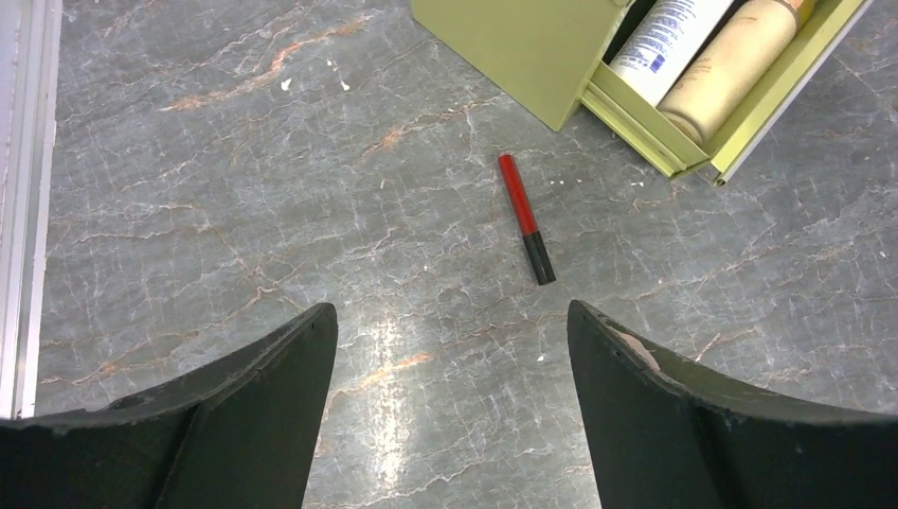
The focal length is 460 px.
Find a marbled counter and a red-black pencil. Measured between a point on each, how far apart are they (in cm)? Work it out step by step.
Marbled counter: at (212, 212), depth ≈ 34.8 cm
Red-black pencil: at (525, 220), depth ≈ 33.3 cm
Gap in the image plane ≈ 23.7 cm
Depth gap = 34.8 − 33.3 = 1.5 cm
Straight-line distance = √(gap in the image plane² + depth gap²) = √(23.7² + 1.5²) = 23.7 cm
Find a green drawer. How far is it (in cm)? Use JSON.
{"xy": [645, 126], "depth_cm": 30.6}
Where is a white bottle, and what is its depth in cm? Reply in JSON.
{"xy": [672, 45], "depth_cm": 29.7}
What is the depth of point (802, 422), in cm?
5.0
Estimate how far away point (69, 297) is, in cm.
34.0
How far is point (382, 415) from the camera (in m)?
0.327
